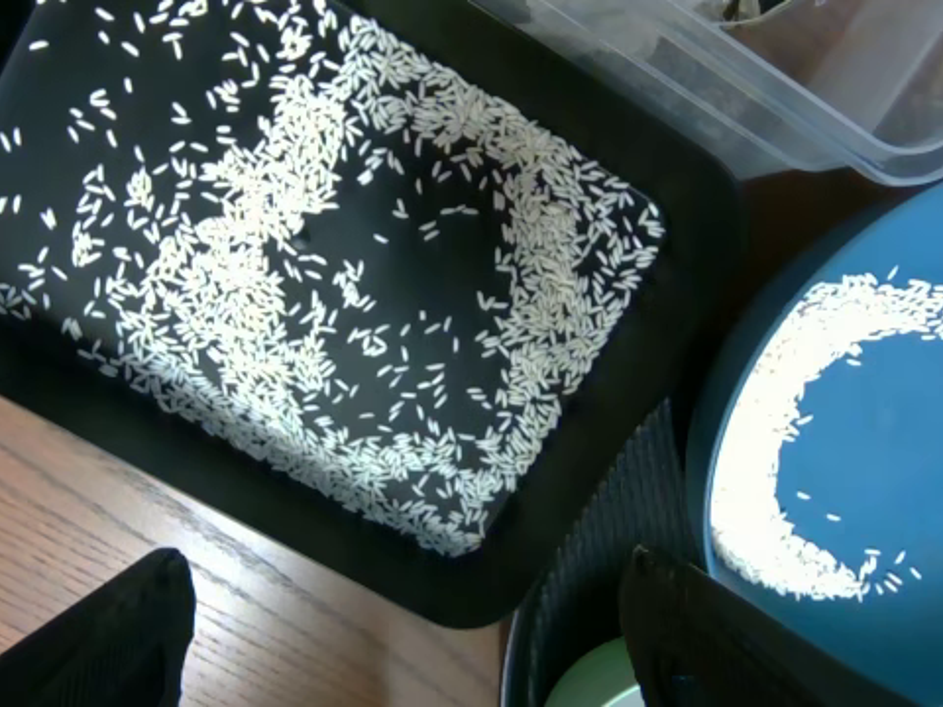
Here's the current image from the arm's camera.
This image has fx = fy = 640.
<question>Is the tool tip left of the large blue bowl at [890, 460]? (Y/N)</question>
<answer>Y.</answer>
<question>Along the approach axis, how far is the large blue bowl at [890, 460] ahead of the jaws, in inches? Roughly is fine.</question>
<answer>Depth-wise, along the approach, the large blue bowl at [890, 460] lies in front of the fingers by 6 inches.</answer>
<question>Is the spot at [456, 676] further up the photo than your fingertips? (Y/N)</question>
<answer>N.</answer>
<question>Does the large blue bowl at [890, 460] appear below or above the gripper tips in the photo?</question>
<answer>The large blue bowl at [890, 460] appears above the gripper tips in the photo.</answer>
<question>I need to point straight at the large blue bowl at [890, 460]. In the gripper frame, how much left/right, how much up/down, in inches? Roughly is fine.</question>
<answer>The sideways and vertical offset from the gripper's axis to the large blue bowl at [890, 460] is 8 inches to the right and 3 inches down.</answer>
